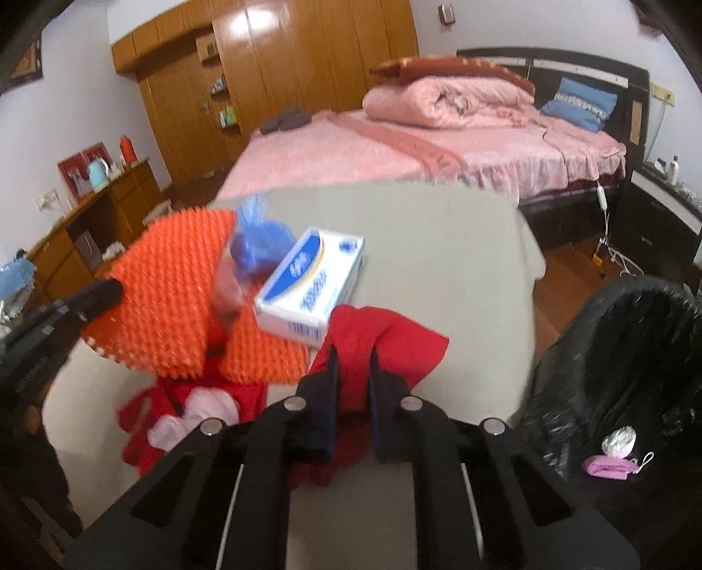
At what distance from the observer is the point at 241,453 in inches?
2.40

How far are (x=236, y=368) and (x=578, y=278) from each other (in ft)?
3.882

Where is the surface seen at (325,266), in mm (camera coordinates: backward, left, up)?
(-206, 20, 16)

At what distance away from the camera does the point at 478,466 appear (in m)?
0.057

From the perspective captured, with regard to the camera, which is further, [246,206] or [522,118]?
[522,118]

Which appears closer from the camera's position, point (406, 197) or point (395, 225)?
point (395, 225)

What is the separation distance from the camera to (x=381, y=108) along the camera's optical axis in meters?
1.072

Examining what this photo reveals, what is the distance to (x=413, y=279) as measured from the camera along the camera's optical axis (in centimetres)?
23.5

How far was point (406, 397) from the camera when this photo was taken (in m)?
0.079

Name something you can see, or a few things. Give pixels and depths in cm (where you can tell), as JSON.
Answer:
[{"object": "black-lined trash bin", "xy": [622, 350]}, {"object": "red cloth", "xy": [386, 337], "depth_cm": 12.0}, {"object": "pink scrap", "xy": [192, 416], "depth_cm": 13.2}, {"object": "crumpled blue plastic bag", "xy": [259, 236], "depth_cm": 22.9}]

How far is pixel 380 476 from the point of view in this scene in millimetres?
124

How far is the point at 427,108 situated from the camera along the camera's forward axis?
81.1 centimetres

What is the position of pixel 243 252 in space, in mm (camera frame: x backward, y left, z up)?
(-224, 97, 32)

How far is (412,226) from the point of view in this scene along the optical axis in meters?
0.298

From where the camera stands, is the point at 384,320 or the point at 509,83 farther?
the point at 509,83

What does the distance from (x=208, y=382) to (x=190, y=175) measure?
399.9 cm

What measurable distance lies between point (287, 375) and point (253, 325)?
56 millimetres

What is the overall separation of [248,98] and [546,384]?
3.332m
